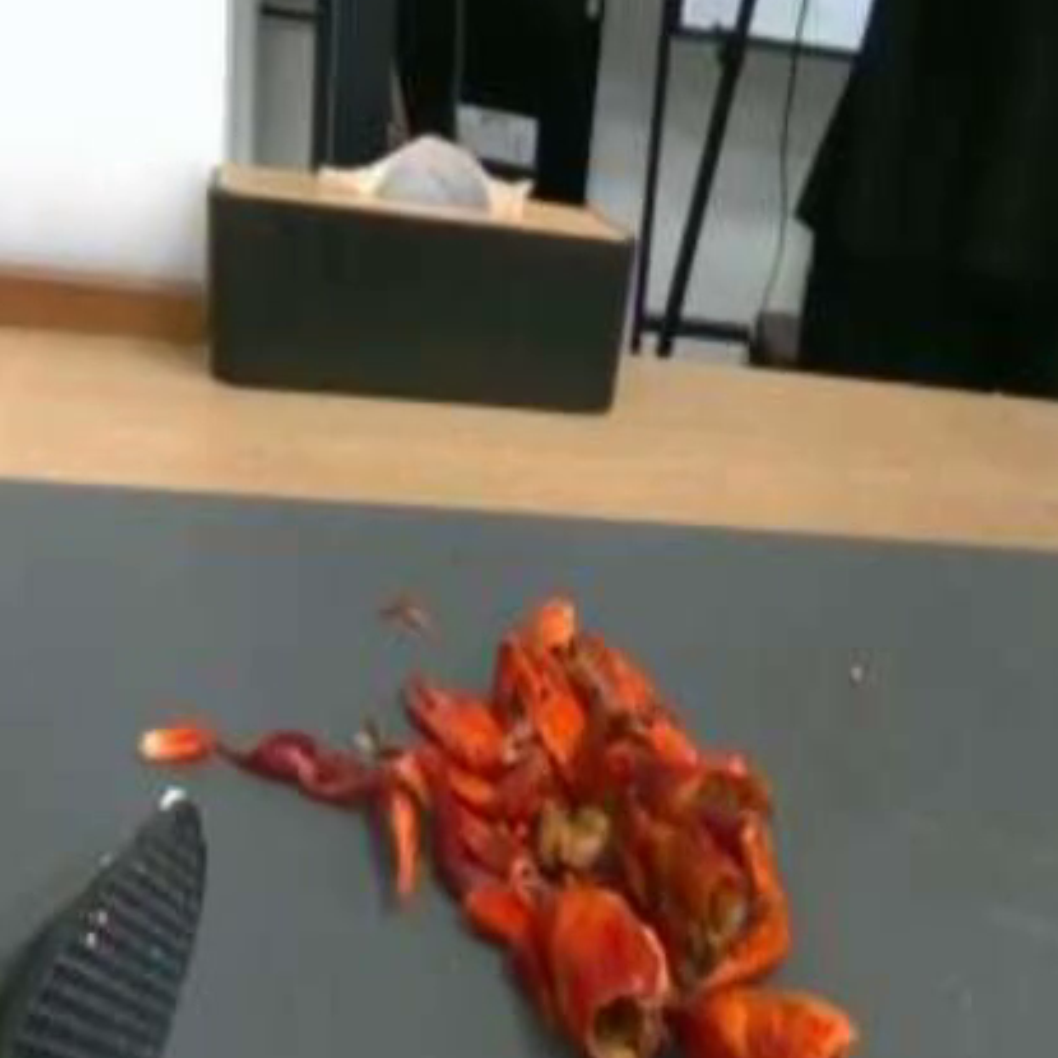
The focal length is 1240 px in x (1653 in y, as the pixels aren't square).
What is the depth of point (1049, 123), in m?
1.226
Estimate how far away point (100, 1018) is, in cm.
9.5
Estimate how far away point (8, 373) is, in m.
0.626
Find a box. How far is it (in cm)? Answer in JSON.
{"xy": [345, 294], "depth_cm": 66.0}
